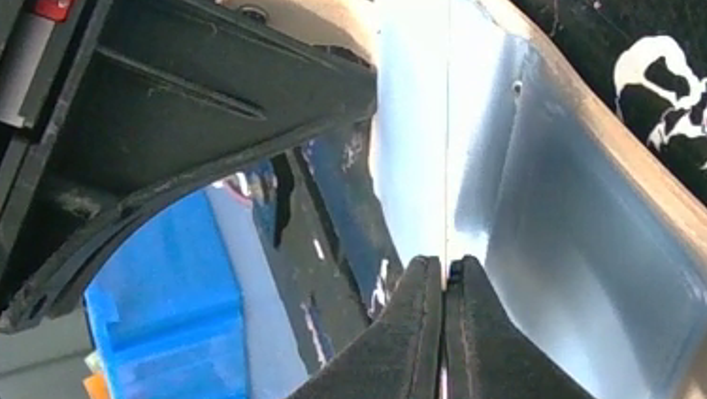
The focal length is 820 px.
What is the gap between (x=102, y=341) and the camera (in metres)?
0.640

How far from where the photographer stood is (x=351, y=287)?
37.6 cm

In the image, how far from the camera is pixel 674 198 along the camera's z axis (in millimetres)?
131

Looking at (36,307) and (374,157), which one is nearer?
(36,307)

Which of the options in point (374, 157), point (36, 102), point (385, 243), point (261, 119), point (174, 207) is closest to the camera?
point (36, 102)

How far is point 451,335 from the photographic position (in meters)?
0.103

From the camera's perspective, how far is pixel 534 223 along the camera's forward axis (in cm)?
17.5

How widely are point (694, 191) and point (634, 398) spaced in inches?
1.75

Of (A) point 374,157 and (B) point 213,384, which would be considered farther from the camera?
(B) point 213,384

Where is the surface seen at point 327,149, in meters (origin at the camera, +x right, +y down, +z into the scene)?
(-0.010, -0.021, 0.340)

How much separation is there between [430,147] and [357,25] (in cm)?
6.2

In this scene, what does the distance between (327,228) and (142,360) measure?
33.8 centimetres

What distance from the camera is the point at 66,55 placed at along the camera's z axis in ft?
0.715

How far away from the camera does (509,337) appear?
0.331ft

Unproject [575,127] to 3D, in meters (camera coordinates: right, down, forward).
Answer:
(0.042, -0.014, 0.151)

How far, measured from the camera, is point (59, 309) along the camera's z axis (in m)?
0.259

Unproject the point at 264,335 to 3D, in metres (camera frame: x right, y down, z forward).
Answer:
(-0.063, 0.100, 0.620)

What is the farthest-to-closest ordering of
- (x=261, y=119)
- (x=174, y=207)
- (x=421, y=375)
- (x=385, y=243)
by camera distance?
(x=174, y=207) → (x=385, y=243) → (x=261, y=119) → (x=421, y=375)

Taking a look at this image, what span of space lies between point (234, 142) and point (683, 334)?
0.141m

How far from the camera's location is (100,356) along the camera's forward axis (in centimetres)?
64.7

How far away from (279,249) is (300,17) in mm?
241

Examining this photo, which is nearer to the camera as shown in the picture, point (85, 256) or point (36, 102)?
point (36, 102)

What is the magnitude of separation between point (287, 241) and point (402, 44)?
0.262 metres
